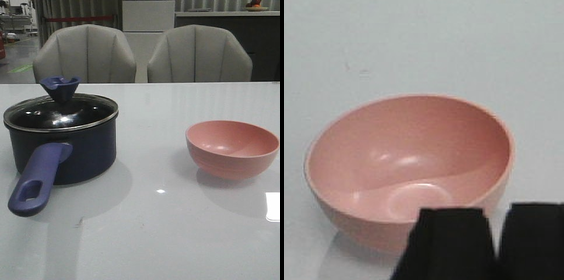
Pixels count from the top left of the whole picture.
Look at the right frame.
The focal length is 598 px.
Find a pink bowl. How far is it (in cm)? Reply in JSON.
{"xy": [408, 162], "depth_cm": 44.3}
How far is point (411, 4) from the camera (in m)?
0.73
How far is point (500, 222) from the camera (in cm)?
41.3
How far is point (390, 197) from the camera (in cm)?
42.4
